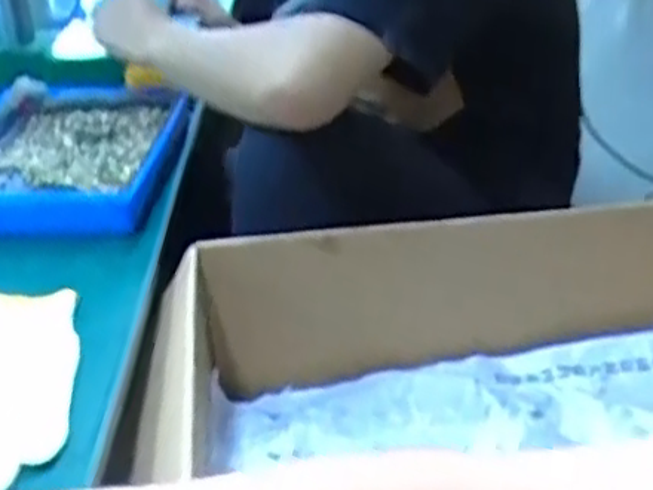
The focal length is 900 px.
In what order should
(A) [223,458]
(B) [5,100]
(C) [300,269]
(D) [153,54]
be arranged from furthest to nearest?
(B) [5,100]
(D) [153,54]
(C) [300,269]
(A) [223,458]

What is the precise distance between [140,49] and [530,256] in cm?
51.6

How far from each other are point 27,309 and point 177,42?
1.389 ft

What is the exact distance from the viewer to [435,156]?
1169 millimetres

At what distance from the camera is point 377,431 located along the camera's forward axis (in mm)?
813

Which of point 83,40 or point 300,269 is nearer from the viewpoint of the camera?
point 300,269

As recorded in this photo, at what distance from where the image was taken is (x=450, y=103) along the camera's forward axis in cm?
110.7

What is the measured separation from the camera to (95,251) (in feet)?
2.772

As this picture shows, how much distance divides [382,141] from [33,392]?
0.604 metres

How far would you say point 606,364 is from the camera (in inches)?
33.68

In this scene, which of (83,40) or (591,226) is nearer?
(591,226)

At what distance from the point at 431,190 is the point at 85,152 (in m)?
0.464

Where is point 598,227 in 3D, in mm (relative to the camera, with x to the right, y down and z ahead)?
(252, -16, 841)

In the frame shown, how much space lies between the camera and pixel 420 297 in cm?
92.0

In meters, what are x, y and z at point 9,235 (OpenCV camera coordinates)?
(-0.309, -0.009, 0.866)

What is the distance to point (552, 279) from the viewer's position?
2.969 feet

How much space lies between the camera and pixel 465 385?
2.738 feet

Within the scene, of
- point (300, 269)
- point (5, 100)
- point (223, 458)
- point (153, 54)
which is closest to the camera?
point (223, 458)

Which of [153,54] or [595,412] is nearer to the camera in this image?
[595,412]

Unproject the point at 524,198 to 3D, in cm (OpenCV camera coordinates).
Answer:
(29.0, -6.9, 132.7)

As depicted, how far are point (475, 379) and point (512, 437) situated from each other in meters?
0.063

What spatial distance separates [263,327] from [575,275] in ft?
1.030

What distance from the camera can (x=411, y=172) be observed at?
3.903ft
